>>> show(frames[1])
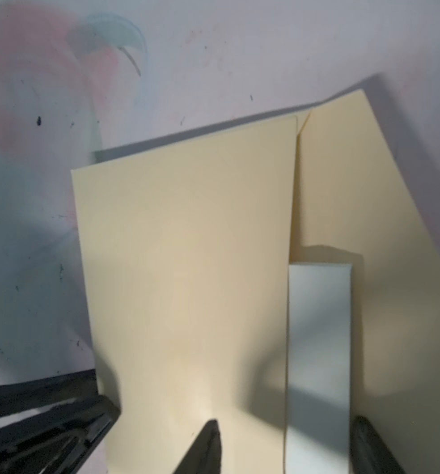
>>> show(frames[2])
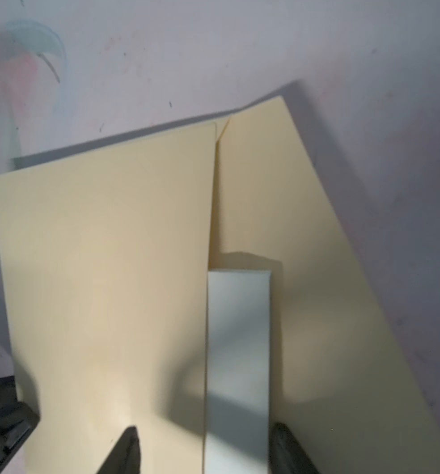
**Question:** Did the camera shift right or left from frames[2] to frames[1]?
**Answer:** left

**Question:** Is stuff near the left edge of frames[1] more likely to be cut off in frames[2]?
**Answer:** yes

